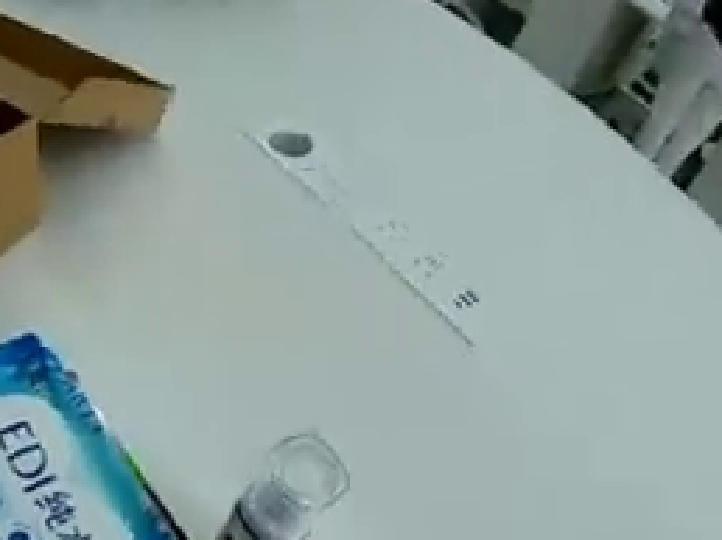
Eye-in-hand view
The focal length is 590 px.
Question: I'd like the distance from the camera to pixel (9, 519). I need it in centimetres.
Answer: Depth: 20.4 centimetres.

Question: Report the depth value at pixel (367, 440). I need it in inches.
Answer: I'd estimate 13.8 inches.

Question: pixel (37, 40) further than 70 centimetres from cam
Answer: No

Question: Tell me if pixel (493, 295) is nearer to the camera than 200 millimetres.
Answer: No

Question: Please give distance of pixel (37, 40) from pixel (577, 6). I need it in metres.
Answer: ~2.868 metres

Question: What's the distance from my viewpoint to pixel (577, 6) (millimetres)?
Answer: That's 2680 millimetres.

